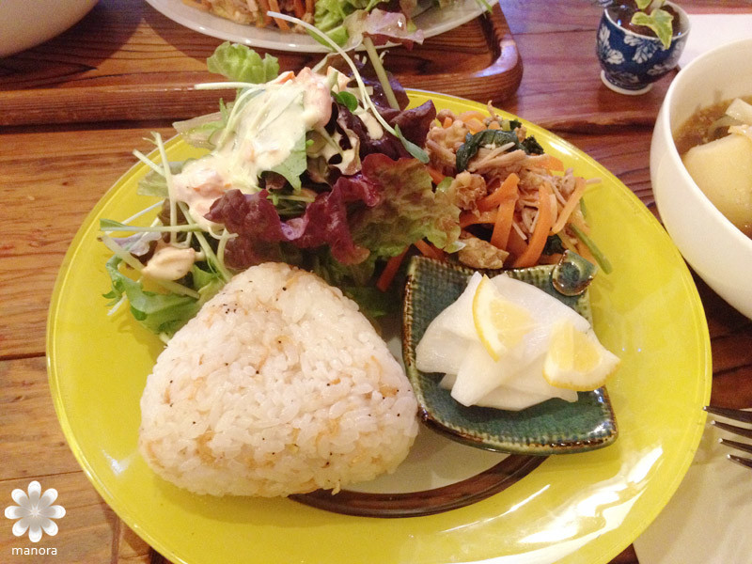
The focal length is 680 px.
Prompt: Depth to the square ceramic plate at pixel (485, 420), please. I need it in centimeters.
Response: 23.9 centimeters from the camera.

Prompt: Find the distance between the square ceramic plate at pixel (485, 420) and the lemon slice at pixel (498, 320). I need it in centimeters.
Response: Close to 3.7 centimeters.

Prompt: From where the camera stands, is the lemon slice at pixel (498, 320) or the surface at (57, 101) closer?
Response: I'd say the lemon slice at pixel (498, 320).

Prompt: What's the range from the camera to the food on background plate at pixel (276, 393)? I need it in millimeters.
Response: 220 millimeters or so.

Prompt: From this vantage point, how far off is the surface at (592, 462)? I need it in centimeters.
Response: The depth is 23.5 centimeters.

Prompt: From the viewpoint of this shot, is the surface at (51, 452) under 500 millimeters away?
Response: Yes.

